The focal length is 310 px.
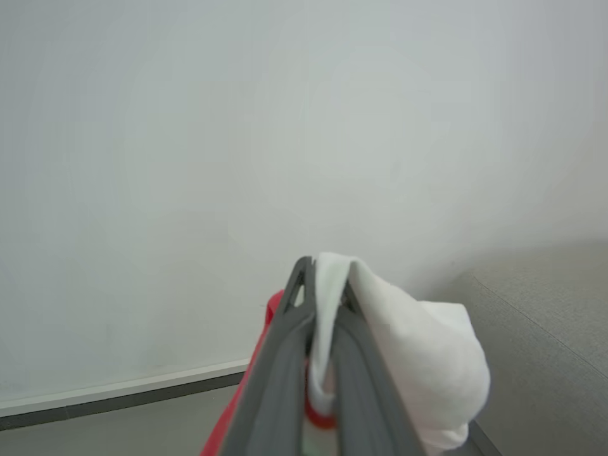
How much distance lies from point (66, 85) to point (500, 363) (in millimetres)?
761

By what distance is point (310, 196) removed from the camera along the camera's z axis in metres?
0.57

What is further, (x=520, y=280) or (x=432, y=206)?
(x=432, y=206)

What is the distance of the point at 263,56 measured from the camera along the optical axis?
0.46 meters

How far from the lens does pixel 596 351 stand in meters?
0.41

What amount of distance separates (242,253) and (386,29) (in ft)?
1.46

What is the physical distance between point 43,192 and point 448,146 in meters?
0.69

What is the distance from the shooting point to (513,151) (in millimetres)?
687

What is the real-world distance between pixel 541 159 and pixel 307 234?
0.60 m

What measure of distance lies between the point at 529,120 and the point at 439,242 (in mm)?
327

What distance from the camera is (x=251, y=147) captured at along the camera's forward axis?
500mm

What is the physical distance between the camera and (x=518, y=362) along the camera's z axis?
470 millimetres

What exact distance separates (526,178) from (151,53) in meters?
0.82

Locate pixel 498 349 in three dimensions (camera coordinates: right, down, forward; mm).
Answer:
(331, 206, 502)

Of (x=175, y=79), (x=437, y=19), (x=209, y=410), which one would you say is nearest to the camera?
(x=175, y=79)

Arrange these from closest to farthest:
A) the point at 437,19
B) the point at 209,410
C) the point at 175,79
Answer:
the point at 175,79
the point at 437,19
the point at 209,410

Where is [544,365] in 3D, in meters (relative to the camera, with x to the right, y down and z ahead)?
(0.362, 0.206, 0.437)

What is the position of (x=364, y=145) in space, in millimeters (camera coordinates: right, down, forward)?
(110, -149, 563)

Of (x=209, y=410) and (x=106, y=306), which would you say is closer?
(x=106, y=306)

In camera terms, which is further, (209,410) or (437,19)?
(209,410)

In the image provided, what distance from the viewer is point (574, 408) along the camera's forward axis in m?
0.39

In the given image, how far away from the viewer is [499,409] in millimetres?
491

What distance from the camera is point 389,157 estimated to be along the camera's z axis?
58.9 cm
